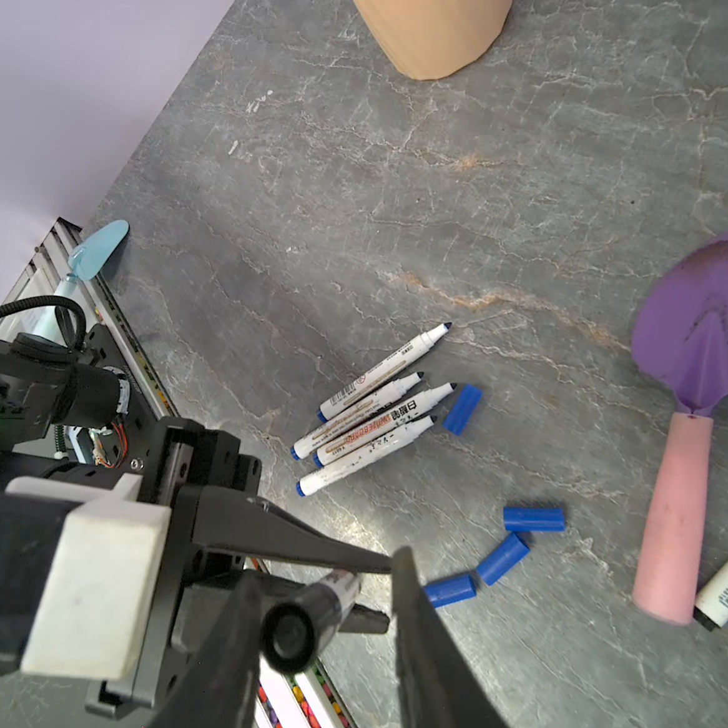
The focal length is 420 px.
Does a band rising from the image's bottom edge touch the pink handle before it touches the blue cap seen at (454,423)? Yes.
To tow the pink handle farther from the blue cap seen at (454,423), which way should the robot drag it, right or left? Right.
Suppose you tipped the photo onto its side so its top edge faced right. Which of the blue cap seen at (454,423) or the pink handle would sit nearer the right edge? The blue cap.
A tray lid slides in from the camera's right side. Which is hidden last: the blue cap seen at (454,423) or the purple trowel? The blue cap.
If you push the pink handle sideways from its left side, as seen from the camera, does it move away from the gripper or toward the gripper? Away from the gripper.
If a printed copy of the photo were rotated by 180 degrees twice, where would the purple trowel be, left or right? Right.
